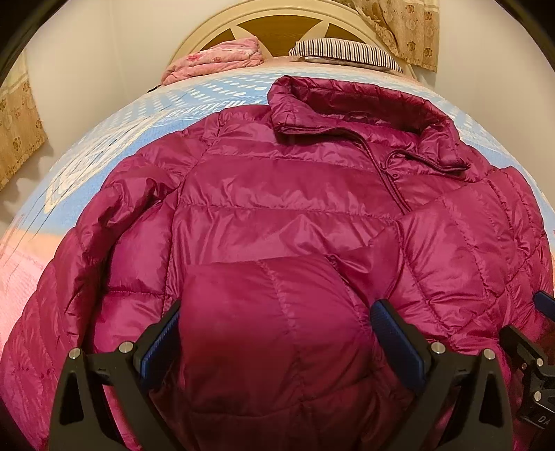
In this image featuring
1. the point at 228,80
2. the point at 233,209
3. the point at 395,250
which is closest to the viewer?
the point at 395,250

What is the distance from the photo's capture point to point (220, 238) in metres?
0.11

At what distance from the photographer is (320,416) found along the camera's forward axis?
5.7cm

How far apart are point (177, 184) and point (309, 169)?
9.6cm

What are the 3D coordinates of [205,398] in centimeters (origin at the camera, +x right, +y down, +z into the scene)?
(-2.8, 6.6, 5.9)

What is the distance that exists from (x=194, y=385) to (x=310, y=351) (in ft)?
0.15

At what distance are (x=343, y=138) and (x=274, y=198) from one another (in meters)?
0.11

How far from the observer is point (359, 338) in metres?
0.08

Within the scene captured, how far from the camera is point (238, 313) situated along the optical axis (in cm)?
7.5

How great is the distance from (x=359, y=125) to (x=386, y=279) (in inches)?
7.97

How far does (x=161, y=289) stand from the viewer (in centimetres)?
9.4

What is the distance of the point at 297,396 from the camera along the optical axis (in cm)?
6.1

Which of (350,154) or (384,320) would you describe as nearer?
(384,320)

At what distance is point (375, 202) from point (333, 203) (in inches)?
1.18

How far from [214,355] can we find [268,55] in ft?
5.33

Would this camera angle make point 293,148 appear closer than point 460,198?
No

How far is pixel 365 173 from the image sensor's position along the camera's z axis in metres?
0.16

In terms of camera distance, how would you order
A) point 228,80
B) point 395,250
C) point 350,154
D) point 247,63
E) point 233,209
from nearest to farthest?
point 395,250 → point 233,209 → point 350,154 → point 228,80 → point 247,63

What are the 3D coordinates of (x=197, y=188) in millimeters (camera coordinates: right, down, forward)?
(-53, -25, 136)

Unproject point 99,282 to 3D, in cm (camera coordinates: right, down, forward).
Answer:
(-11.2, 3.3, 9.7)

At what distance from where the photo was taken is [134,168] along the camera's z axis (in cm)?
14.8

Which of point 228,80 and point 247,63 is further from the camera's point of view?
point 247,63

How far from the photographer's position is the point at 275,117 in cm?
18.1
